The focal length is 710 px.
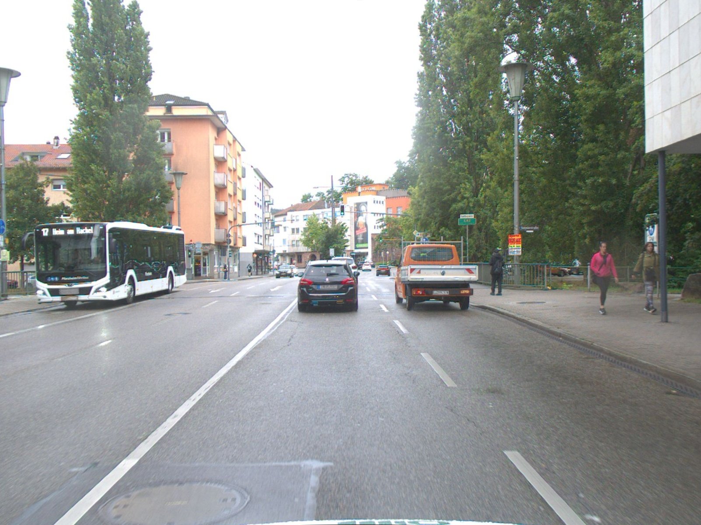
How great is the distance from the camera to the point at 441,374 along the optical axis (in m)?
9.31

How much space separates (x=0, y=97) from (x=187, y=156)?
43686 mm

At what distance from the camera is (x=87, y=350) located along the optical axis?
13.0m

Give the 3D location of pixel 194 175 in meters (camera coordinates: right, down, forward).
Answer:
(-16.22, -8.62, 73.62)

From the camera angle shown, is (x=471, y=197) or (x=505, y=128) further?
(x=471, y=197)

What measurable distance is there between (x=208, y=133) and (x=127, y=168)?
1429 centimetres

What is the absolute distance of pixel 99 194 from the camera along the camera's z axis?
5961cm

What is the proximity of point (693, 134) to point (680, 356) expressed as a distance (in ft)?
17.1

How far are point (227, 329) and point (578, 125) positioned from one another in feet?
63.4

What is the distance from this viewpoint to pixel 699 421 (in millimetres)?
6746

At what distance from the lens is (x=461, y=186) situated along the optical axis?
59.7 meters

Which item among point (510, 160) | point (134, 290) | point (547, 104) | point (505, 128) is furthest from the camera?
point (510, 160)

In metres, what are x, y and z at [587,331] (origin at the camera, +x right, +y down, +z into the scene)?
(4.54, 1.27, 13.55)

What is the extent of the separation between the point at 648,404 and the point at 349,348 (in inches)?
218

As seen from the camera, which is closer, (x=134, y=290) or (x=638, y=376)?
(x=638, y=376)

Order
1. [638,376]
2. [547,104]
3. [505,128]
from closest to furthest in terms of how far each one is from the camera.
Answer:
[638,376] < [547,104] < [505,128]

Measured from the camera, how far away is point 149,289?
29.2 meters

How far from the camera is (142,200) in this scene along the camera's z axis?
61628 millimetres

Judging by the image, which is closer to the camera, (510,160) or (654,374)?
(654,374)

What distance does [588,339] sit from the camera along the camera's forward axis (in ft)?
40.9

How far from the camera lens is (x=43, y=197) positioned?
64.2 metres

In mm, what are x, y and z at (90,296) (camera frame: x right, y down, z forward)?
(-9009, 1115, 24573)

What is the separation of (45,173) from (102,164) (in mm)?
16469
